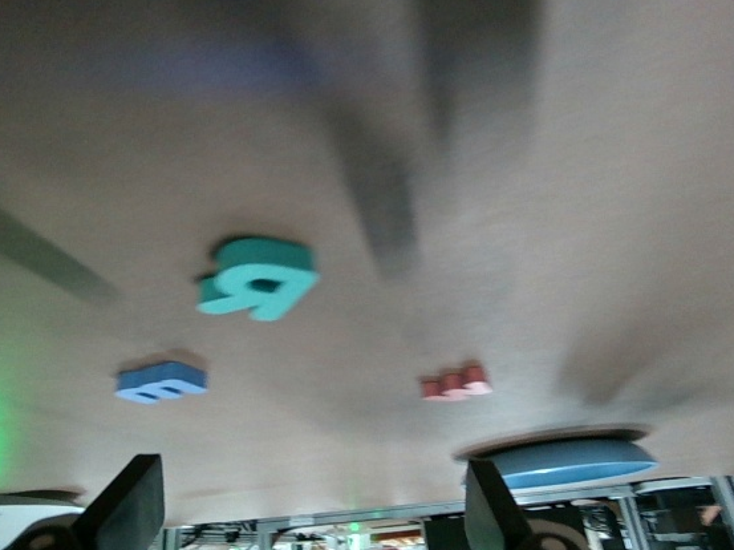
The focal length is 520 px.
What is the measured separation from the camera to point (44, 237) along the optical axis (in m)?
0.12

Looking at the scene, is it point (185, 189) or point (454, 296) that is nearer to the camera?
point (185, 189)

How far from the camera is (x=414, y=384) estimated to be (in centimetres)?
27.2

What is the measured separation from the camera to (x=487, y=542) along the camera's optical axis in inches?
4.93

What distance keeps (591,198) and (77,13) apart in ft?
0.38

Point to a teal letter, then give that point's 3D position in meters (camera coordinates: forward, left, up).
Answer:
(258, 278), at (0.137, 0.029, -0.001)

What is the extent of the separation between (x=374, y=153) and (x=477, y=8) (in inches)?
1.40

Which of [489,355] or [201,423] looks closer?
[489,355]

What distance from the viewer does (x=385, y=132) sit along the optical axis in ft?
0.34

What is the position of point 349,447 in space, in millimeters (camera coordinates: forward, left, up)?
(418, 14, -141)

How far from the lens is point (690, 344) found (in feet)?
0.83

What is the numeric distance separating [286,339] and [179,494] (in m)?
0.52

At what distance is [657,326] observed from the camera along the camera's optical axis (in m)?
0.23

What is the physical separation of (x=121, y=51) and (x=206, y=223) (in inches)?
1.95

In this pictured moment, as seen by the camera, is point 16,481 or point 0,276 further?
point 16,481

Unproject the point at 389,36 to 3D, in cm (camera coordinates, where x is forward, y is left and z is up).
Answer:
(8.5, -0.4, 3.9)

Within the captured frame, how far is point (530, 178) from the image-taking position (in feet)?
0.40

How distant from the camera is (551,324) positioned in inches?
8.33
